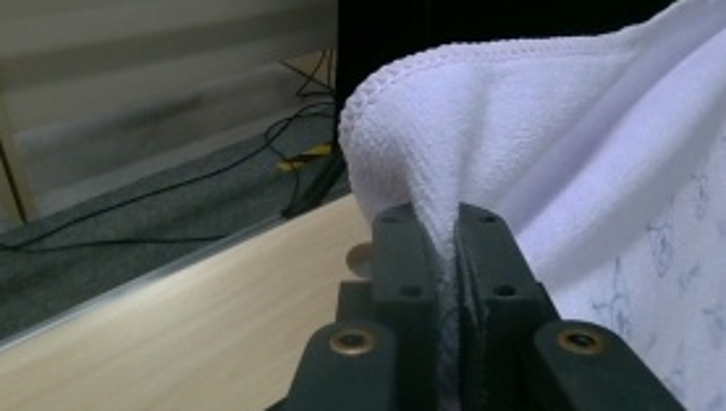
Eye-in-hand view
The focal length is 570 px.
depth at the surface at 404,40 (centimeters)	139.6
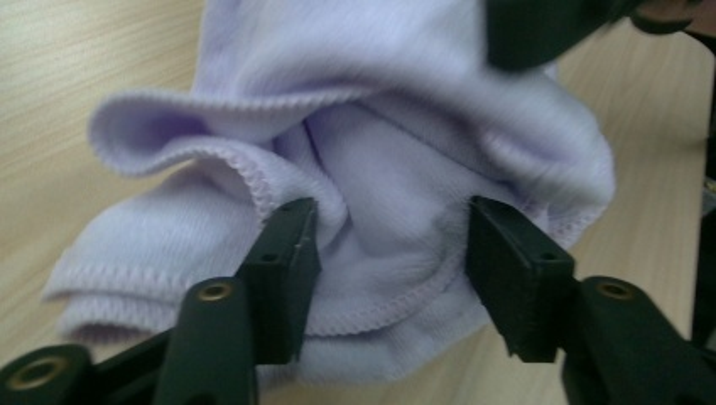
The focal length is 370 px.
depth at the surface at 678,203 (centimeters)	22.7
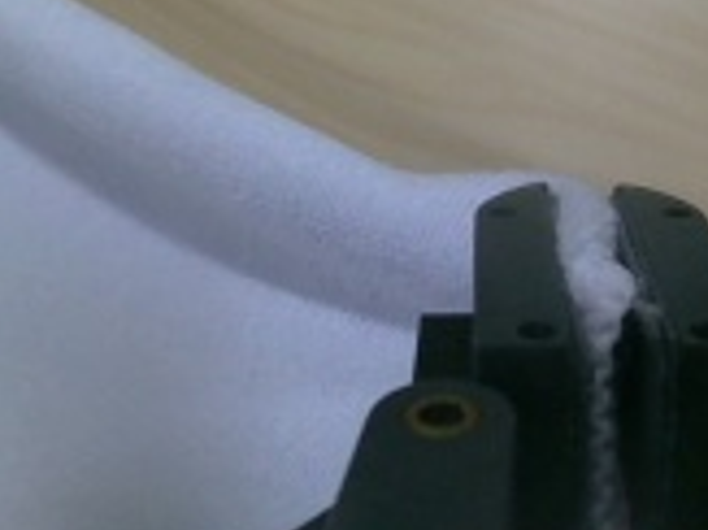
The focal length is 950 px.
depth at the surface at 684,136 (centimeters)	23.0
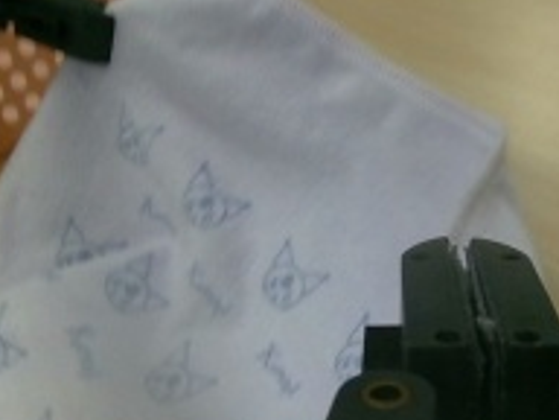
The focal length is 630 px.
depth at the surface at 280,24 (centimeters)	26.8
